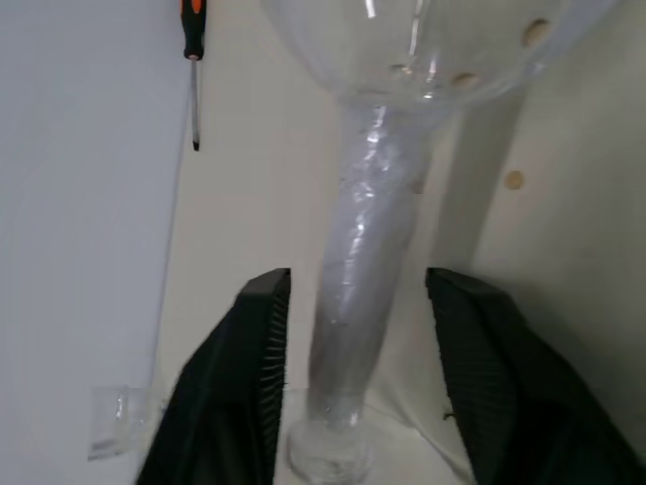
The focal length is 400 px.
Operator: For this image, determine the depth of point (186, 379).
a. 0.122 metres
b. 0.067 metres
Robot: b
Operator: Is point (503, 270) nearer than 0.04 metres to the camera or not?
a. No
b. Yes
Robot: a
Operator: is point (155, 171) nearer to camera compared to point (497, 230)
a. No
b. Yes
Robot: a
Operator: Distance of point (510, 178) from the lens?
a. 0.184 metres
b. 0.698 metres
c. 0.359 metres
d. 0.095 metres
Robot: d
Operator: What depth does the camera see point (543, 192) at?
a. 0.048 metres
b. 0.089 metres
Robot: b
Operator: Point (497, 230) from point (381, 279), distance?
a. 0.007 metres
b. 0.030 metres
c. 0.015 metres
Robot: b
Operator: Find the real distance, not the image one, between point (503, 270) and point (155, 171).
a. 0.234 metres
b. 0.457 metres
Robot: b
